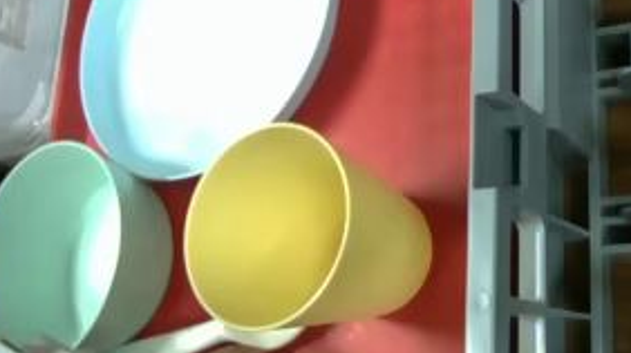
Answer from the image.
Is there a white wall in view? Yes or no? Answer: No.
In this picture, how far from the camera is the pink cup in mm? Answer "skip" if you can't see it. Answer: skip
